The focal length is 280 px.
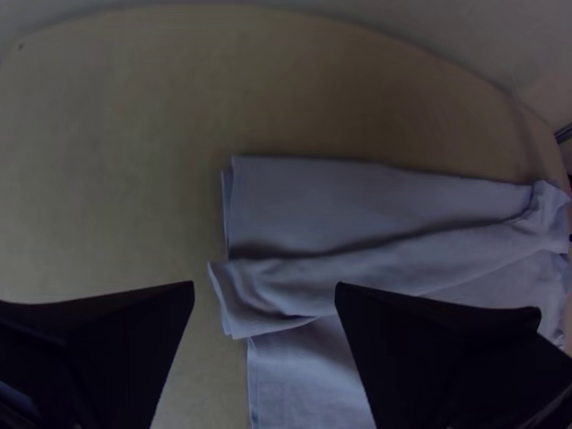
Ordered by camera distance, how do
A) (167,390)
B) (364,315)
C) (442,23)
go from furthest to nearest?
1. (442,23)
2. (167,390)
3. (364,315)

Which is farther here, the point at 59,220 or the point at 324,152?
the point at 324,152

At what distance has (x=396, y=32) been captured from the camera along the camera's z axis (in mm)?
320

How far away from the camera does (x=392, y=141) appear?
0.251 m

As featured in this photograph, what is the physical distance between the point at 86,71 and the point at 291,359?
304mm

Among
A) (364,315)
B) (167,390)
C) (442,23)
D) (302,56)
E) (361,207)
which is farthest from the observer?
(442,23)

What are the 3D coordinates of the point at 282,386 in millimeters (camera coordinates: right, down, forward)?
(0, 120, 165)

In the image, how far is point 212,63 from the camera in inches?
8.56

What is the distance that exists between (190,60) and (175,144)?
3.63 inches

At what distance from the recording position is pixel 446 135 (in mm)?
294

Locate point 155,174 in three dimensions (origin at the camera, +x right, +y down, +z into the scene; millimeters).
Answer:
(-92, -29, 178)

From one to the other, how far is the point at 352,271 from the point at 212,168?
12.6 centimetres

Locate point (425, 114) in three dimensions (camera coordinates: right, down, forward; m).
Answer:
(0.171, -0.122, 0.288)

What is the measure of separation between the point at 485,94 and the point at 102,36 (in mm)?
605

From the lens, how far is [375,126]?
24.9 centimetres

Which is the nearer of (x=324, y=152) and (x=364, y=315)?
(x=364, y=315)

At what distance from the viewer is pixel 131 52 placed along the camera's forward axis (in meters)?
0.199

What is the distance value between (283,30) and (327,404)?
358 mm

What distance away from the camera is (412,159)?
0.831 ft

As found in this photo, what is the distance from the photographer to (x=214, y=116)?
20.3cm

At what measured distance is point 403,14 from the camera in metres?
0.284

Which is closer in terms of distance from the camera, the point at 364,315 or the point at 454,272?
the point at 364,315

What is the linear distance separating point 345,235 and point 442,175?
6.03 inches
